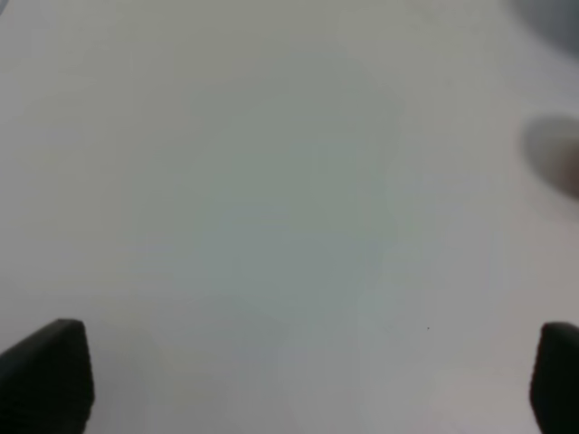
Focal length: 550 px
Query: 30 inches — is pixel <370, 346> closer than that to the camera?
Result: yes
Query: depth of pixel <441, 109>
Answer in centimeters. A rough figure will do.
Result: about 45 centimeters
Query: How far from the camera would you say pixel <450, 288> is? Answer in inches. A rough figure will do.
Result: about 14 inches
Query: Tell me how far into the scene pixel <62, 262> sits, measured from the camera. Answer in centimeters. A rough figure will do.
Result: about 36 centimeters
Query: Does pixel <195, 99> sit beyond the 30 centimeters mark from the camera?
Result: yes
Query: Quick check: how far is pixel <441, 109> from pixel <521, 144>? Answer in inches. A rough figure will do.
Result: about 3 inches
